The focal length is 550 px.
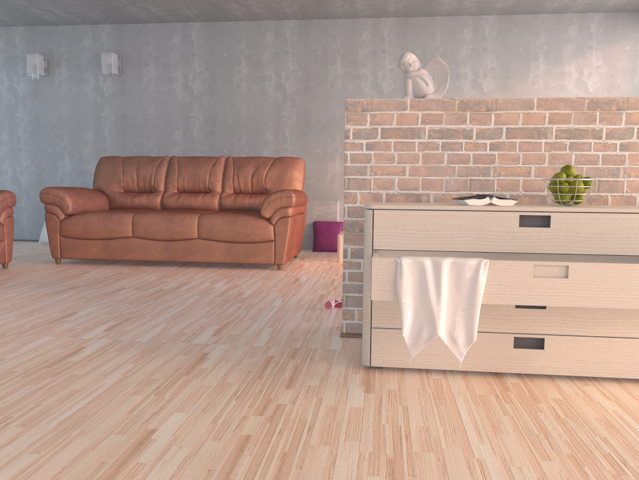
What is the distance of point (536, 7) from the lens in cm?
548

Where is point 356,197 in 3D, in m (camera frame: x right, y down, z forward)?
(0.16, -0.19, 2.44)

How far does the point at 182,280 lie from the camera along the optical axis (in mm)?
3972

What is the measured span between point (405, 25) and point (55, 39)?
3.95 meters

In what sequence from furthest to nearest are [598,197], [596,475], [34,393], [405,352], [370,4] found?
[370,4], [598,197], [405,352], [34,393], [596,475]

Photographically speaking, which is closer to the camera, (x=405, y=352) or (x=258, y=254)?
(x=405, y=352)

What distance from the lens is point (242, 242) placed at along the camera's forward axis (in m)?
4.48

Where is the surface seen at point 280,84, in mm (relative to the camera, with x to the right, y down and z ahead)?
(-427, -1706, 6062)

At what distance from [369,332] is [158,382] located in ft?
2.51

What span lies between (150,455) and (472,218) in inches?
50.1

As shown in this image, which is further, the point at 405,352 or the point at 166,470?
the point at 405,352

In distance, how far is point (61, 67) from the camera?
6.33m

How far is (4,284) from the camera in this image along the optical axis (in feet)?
12.3

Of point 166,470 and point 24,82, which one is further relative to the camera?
point 24,82

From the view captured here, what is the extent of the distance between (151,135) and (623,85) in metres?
5.06

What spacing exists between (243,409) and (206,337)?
0.84 m

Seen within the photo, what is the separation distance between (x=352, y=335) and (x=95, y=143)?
4975mm

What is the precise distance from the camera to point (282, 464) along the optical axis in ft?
4.42

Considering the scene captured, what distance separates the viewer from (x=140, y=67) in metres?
6.23

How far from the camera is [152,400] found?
1739 mm

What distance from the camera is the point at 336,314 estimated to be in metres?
2.96

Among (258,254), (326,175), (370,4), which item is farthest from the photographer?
(326,175)

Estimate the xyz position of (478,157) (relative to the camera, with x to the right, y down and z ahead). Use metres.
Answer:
(0.68, -0.35, 2.37)
